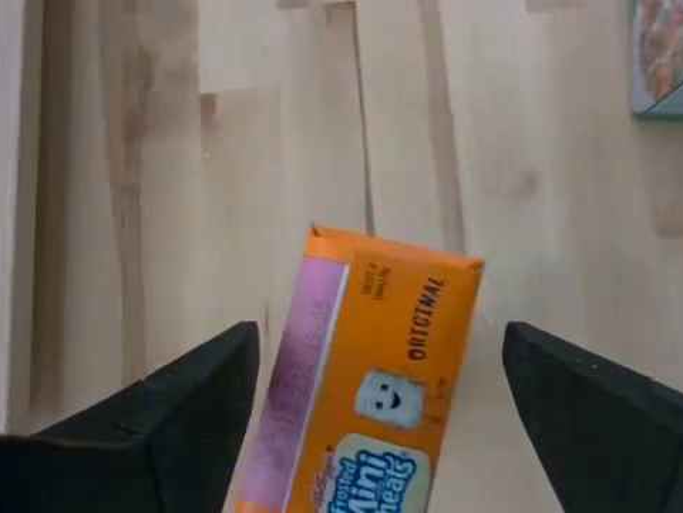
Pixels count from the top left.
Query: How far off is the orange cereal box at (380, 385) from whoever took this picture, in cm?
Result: Close to 9.7cm.
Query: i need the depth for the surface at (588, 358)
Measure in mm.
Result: The surface at (588, 358) sits about 84mm away.
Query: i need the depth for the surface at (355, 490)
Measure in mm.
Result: Close to 96mm.
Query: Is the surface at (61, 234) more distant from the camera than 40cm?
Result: no
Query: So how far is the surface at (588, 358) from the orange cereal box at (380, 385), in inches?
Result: It's about 1.6in.
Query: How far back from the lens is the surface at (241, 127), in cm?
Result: Roughly 24.1cm from the viewpoint.
